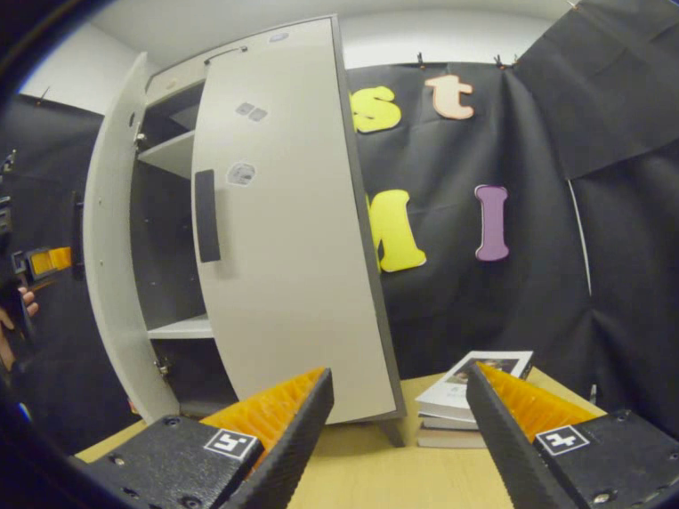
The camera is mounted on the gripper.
### What distance separates pixel (295, 142) from the camera?
0.419 m

### So how far away from us is pixel (438, 349) in this picture?
0.910 m

### the depth at pixel (276, 403)?
0.106 m

### How far is pixel (153, 324) from where the picture was taken?
0.526 m

### How far is pixel (618, 306) away from pixel (557, 366)?
0.361 m

### what depth is pixel (618, 306) at
0.571 m

### Tell me how far into the scene pixel (557, 366) sits, measured from the camera.
0.762 m

